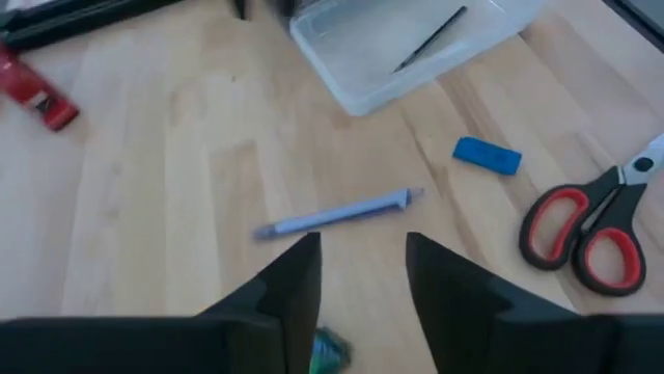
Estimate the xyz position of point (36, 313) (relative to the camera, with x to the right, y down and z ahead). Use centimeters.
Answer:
(-25.0, 10.3, 28.0)

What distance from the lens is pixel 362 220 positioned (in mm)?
267

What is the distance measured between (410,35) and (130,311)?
1.191ft

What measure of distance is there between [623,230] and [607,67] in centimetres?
16.1

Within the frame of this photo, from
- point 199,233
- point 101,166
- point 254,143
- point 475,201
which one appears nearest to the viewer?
point 475,201

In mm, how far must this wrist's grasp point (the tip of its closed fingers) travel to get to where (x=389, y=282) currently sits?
143

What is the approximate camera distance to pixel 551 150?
267 mm

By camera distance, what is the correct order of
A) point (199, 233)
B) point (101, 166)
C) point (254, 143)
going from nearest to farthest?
point (199, 233), point (254, 143), point (101, 166)

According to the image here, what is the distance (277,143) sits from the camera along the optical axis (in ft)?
1.045

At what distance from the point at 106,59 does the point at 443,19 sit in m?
0.419

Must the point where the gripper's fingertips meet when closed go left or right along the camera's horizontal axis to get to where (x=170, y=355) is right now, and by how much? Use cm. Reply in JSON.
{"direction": "left", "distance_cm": 2.8}

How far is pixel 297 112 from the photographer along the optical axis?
1.090 ft

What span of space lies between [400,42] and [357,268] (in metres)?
0.239

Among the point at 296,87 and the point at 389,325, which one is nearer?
the point at 389,325

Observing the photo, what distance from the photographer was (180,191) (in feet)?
1.024

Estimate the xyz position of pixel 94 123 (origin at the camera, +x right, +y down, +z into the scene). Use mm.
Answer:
(-272, -76, 378)

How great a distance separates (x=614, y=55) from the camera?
0.298 meters

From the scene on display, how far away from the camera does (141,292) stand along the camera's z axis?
0.891ft

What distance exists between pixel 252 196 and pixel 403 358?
0.572 ft

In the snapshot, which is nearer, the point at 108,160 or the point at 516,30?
the point at 516,30

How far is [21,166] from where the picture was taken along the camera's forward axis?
365mm

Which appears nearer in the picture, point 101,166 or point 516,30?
point 516,30

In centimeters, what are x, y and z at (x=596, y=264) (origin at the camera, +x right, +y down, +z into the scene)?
(17.4, 4.9, 22.2)

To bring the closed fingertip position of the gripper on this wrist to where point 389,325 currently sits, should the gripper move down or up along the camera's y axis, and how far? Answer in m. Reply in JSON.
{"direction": "down", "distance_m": 0.073}

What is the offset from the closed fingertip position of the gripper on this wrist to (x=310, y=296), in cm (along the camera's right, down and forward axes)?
(-1.6, 0.8, -2.4)

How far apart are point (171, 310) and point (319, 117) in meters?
0.208

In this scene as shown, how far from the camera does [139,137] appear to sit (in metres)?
0.354
